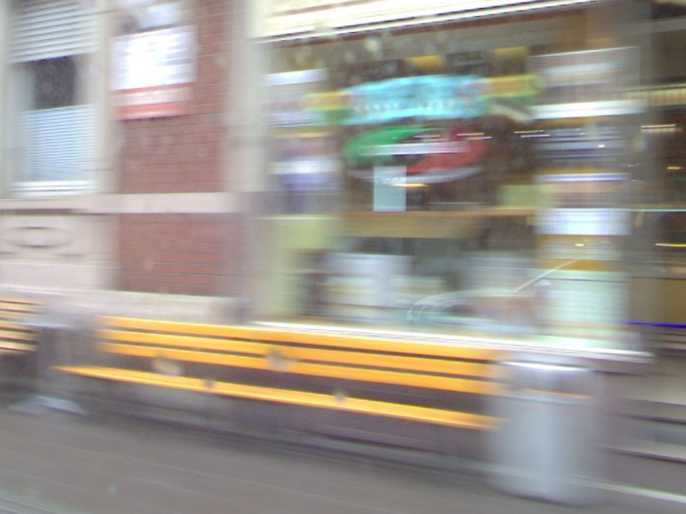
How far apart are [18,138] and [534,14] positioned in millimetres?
4784

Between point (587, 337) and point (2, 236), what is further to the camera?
point (2, 236)

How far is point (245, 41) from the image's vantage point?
5855 millimetres

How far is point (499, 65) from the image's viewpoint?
8.78m

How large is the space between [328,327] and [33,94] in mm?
3801

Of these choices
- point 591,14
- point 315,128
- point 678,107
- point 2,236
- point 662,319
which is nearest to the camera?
point 591,14

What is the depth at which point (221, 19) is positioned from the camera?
5.96m

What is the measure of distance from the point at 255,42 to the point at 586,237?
2.66m

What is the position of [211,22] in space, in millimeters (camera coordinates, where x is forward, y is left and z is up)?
(5965, 1021, 1761)

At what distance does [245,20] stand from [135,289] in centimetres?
223

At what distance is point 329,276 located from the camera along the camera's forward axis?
6.22 m

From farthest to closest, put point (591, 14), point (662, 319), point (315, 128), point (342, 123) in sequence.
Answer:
1. point (662, 319)
2. point (315, 128)
3. point (342, 123)
4. point (591, 14)

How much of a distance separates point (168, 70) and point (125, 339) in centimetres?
209

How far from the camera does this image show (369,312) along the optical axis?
20.1 ft

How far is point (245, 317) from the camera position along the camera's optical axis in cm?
584

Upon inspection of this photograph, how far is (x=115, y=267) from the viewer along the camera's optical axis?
6342 millimetres

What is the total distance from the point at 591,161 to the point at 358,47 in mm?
2040

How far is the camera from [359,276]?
20.0 feet

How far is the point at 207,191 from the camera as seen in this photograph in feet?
19.7

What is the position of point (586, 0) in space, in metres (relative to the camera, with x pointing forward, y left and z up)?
(4.90, -1.44, 1.48)

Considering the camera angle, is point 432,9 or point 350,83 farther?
point 350,83

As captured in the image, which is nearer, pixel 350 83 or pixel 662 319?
pixel 350 83

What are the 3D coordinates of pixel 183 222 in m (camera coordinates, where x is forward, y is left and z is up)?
(6.07, 1.26, 0.26)
